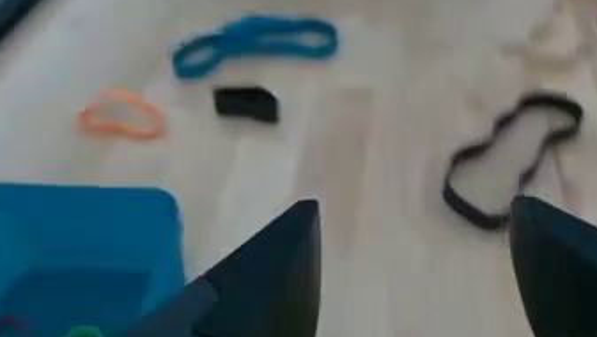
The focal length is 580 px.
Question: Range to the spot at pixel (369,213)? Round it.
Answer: 15 in.

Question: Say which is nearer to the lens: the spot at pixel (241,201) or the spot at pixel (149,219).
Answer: The spot at pixel (149,219).

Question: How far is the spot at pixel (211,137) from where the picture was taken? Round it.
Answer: 17 in.

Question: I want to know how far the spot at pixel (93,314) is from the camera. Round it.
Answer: 14 in.

